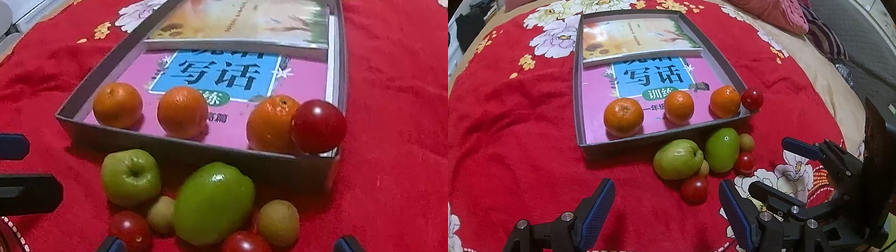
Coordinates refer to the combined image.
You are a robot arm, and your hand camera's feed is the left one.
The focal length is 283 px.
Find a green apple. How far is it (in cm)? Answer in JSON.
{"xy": [130, 177], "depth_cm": 16.6}
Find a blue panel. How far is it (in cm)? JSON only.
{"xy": [235, 78], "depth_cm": 24.9}
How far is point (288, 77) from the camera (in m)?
0.244
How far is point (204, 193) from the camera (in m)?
0.155
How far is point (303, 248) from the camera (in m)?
0.155
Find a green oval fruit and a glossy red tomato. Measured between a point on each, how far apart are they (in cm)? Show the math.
Green oval fruit: pixel (212, 202), depth ≈ 15.4 cm
Glossy red tomato: pixel (318, 126), depth ≈ 14.1 cm
Difference across the image ≈ 6.9 cm
Depth difference = 15.4 − 14.1 = 1.3 cm
Total distance = √(difference across the image² + depth difference²) = √(6.9² + 1.3²) = 7.0 cm
